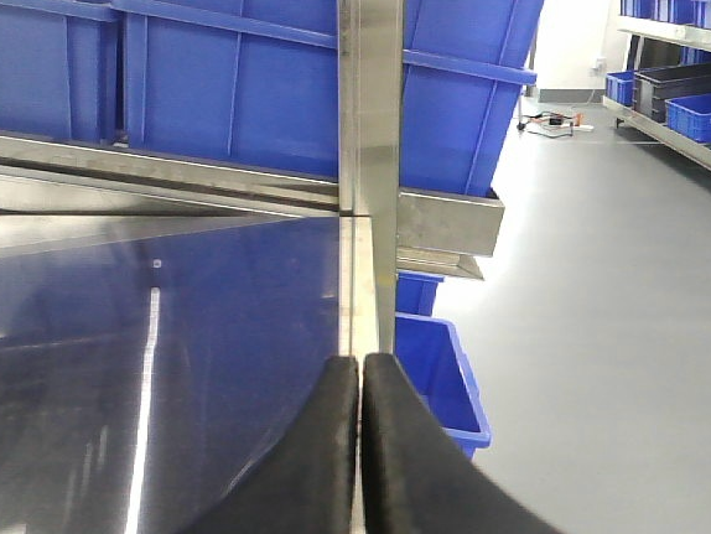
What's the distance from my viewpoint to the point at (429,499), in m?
0.071 m
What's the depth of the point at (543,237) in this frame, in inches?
104.6 in
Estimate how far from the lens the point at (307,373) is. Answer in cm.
40.4 cm
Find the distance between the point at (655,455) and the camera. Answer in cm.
147.5 cm
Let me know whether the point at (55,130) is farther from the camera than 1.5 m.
no
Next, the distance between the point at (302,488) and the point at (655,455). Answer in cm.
163.0 cm
